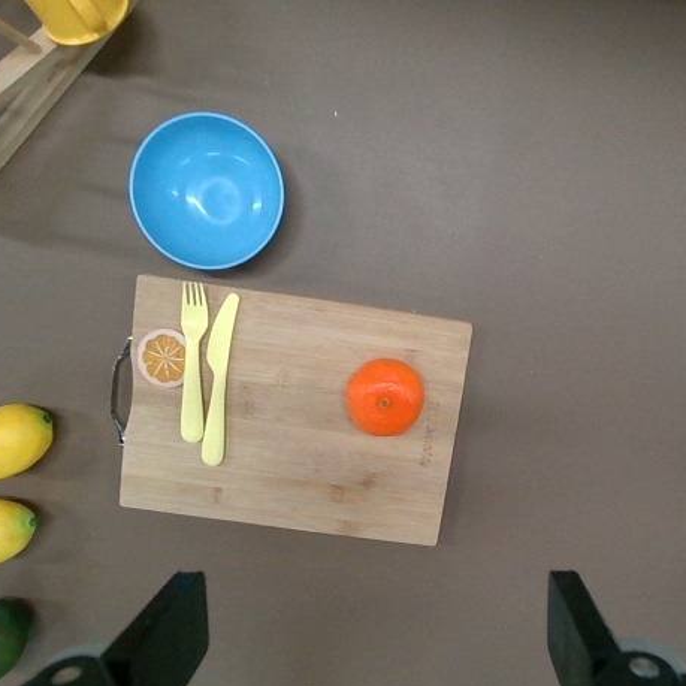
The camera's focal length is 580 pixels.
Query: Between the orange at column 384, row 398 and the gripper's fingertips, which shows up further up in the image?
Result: the orange at column 384, row 398
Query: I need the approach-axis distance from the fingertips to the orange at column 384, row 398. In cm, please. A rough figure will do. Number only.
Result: 36
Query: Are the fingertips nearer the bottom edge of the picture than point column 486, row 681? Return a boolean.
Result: false
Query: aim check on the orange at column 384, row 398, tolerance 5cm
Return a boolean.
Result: true
